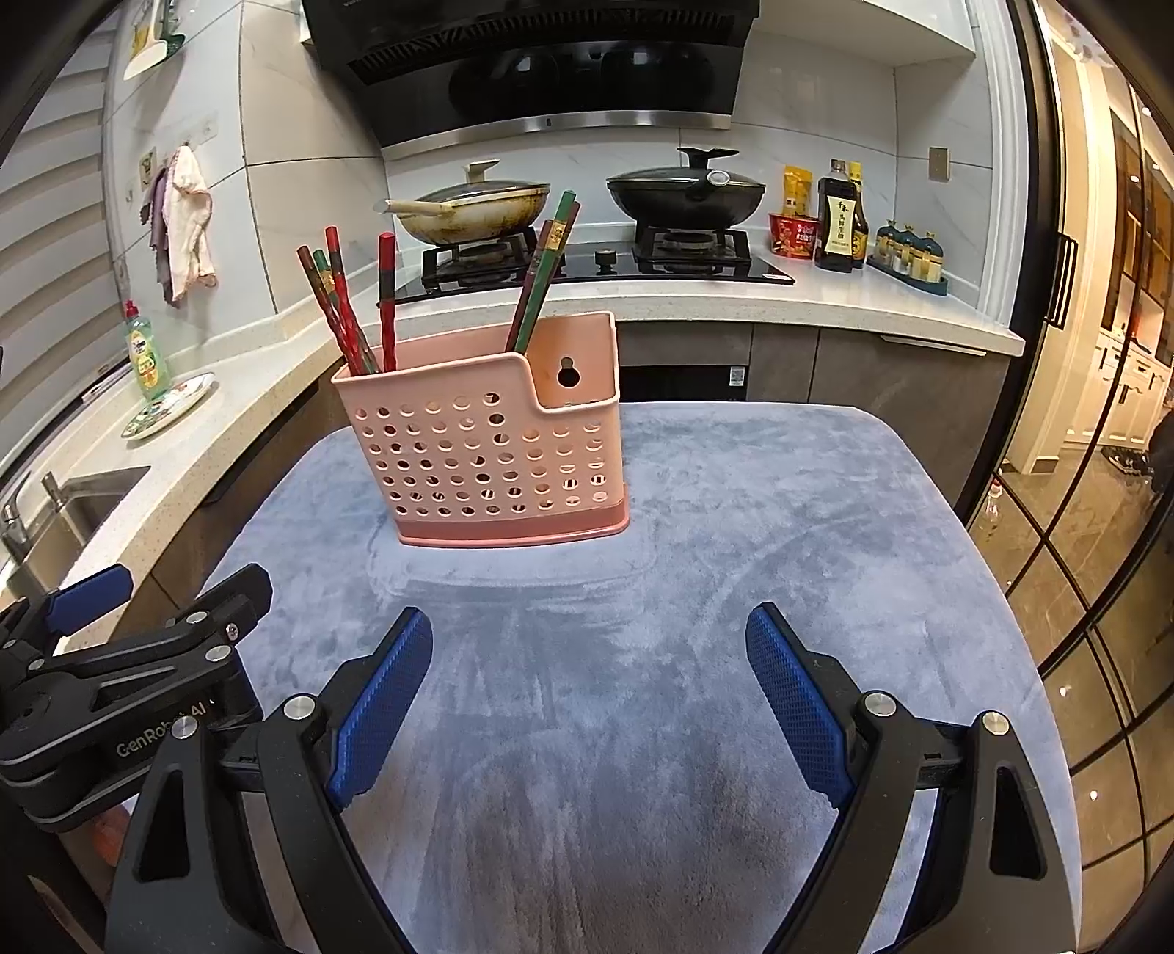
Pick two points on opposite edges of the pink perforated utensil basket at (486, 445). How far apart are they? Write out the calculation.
Physical size ≈ 15.8 cm
Opposite edges: (471, 329), (495, 546)
Size in the image = √((495 − 471)² + (546 − 329)²) = 218 px
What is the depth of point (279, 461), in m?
0.518
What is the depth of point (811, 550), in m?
0.296
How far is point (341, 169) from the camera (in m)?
0.729
